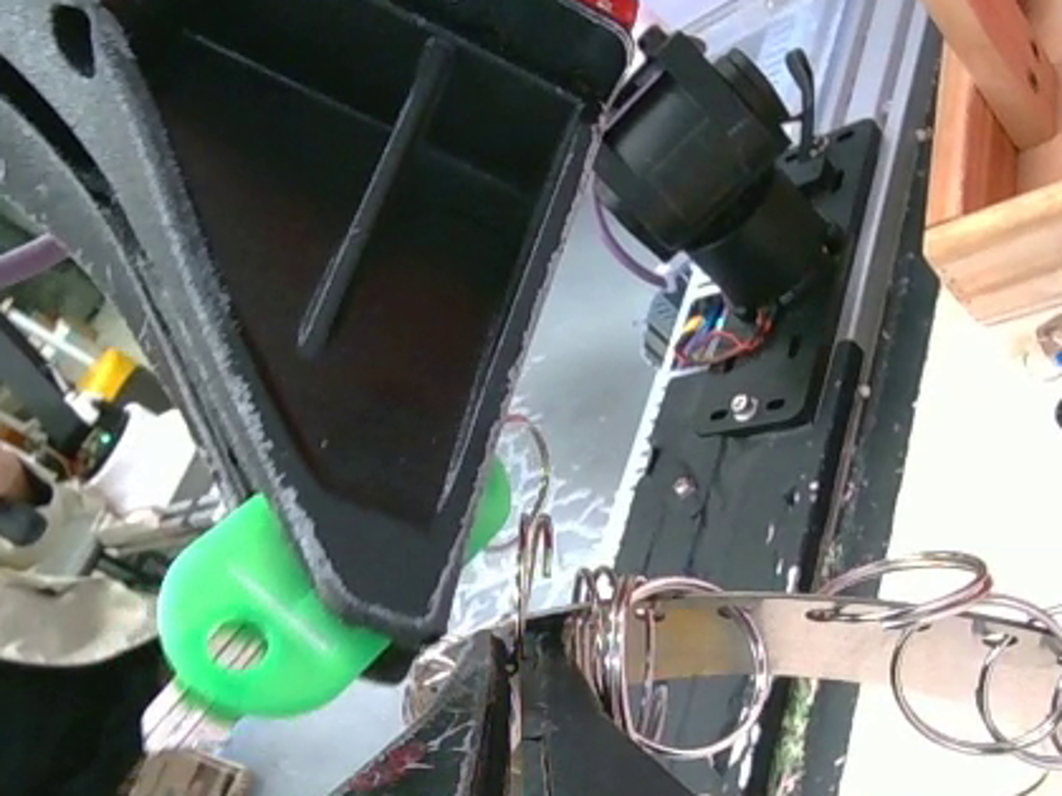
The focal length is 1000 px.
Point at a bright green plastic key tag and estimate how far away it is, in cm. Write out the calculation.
Location: (238, 577)
Edge pixels: (187, 551), (322, 705)
Apparent span = sqrt((322 - 187)**2 + (705 - 551)**2) = 205 px
True span ~ 2.1 cm
Distance = focal length * true span / apparent span = 1000 * 2.1 / 205 = 10.2 cm
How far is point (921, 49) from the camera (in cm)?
56.2
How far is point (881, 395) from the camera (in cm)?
46.5
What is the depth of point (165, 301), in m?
0.121
